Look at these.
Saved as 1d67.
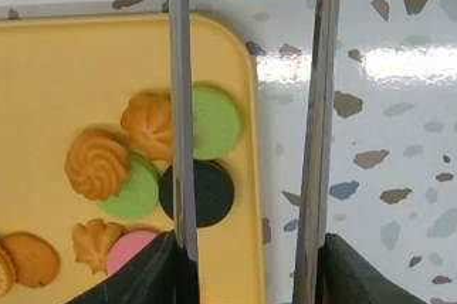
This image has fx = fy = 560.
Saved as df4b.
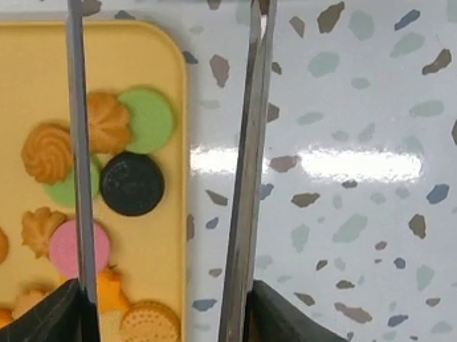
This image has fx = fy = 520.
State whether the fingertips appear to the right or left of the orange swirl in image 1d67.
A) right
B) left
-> A
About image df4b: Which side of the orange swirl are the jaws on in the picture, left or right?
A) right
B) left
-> A
